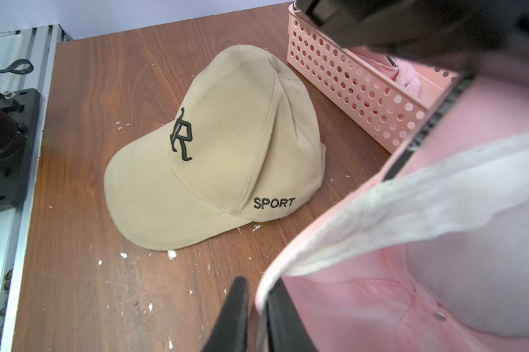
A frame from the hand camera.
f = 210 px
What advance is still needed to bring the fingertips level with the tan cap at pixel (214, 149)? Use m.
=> ~0.137 metres
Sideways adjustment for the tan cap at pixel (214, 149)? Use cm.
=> left by 3.5 centimetres
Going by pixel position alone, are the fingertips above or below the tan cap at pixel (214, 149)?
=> below
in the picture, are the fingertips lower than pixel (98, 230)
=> yes
